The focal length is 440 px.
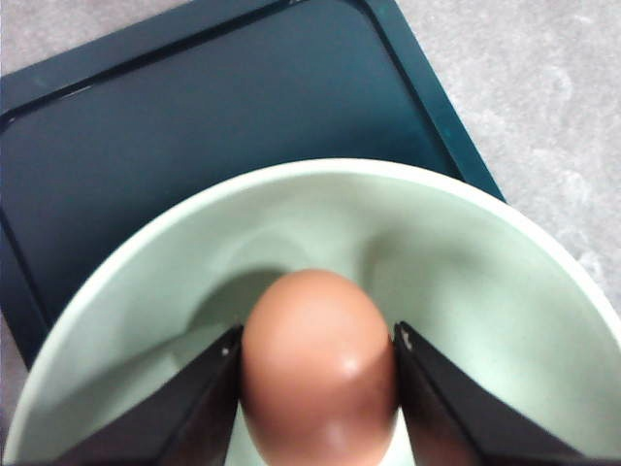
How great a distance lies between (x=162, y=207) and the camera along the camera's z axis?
5.81 inches

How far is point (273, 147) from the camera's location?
0.155 m

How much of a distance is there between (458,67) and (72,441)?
16.7cm

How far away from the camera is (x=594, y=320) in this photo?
0.319 ft

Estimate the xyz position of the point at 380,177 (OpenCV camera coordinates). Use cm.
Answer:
(1.3, -1.2, 9.9)

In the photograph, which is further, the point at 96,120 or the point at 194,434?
the point at 96,120

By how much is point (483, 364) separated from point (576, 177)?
0.084 meters

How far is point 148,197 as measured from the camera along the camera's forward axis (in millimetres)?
148

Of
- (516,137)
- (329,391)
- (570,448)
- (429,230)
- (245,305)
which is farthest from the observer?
(516,137)

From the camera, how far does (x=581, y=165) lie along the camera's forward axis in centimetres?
16.6

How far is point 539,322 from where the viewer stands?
0.112 metres

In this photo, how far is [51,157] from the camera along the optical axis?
0.146 metres

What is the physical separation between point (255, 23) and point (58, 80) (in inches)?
2.72

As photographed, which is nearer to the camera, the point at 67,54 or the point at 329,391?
the point at 329,391

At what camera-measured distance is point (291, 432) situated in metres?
0.097

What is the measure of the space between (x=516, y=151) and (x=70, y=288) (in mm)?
161

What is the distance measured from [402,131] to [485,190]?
3.6 cm

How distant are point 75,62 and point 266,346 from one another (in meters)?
0.117

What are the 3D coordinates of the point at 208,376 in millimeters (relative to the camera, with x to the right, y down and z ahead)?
(-25, 31, 96)

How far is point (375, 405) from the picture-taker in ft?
0.323

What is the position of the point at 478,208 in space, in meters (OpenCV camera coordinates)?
(0.035, -0.005, 0.099)

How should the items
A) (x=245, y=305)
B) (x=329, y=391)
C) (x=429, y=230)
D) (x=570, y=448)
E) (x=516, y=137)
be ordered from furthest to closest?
(x=516, y=137) → (x=245, y=305) → (x=429, y=230) → (x=329, y=391) → (x=570, y=448)

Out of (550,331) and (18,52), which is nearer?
(550,331)
